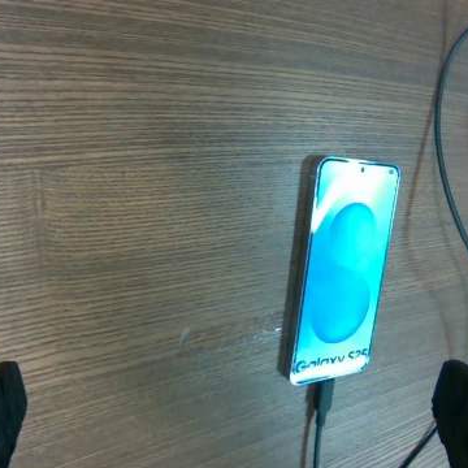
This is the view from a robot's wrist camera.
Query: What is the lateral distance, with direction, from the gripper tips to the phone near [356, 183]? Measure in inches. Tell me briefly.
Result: Should be 3.0 inches right.
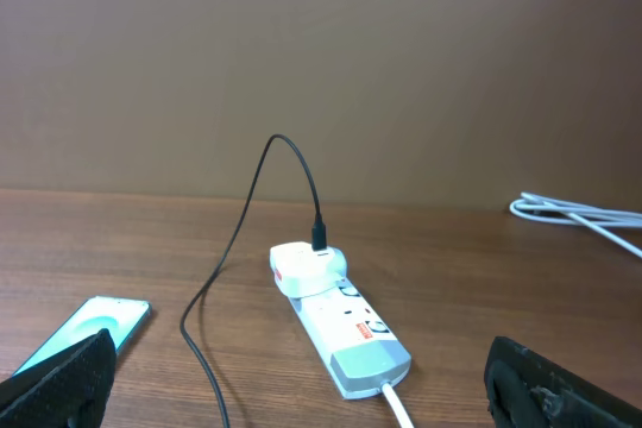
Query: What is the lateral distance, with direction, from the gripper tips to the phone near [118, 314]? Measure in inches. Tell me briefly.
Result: Should be 7.0 inches left.
